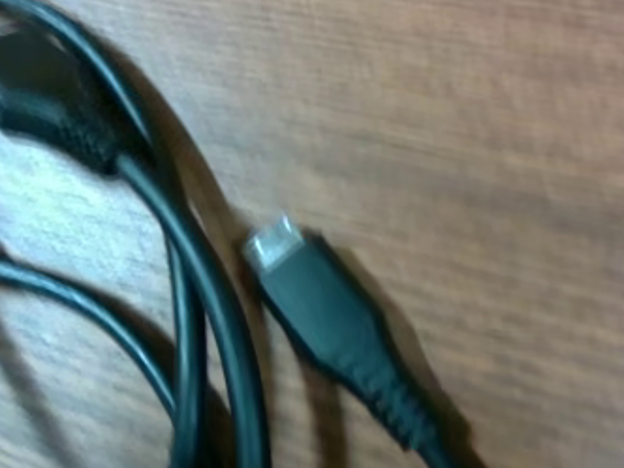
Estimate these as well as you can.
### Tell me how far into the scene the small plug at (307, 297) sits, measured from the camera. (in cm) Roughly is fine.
10 cm

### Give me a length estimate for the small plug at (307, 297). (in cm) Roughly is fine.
5 cm

